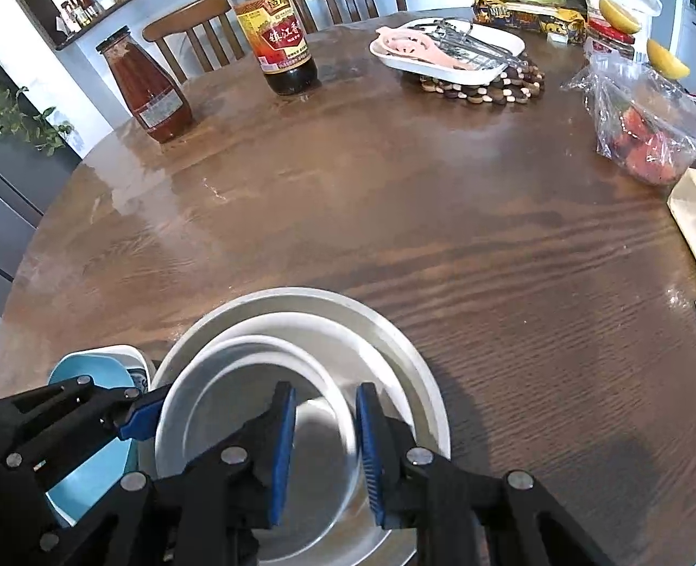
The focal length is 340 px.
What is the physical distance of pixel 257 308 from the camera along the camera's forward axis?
0.150 metres

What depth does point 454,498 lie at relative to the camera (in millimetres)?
61

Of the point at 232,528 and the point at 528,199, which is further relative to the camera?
the point at 528,199

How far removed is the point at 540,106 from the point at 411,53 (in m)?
0.142

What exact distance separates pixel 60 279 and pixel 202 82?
41.4cm

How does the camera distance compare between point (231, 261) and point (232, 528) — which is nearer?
point (232, 528)

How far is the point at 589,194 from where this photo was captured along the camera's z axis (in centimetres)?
20.8

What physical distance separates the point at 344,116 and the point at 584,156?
9.27 inches

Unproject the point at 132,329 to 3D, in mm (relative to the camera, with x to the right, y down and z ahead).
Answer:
(-180, 36, 236)

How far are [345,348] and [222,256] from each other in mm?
164

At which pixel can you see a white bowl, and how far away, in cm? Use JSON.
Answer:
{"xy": [238, 383], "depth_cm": 13.2}

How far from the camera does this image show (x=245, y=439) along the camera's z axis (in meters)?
0.083

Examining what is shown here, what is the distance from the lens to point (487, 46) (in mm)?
261

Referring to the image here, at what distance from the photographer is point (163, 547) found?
0.173ft

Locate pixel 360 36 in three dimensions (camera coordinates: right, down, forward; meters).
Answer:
(0.028, -0.405, 0.436)

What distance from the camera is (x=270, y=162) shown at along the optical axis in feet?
0.970

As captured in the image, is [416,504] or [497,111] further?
[497,111]

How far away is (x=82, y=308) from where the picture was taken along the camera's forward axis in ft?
0.882

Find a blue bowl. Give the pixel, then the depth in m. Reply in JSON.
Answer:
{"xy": [100, 369], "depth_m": 0.192}
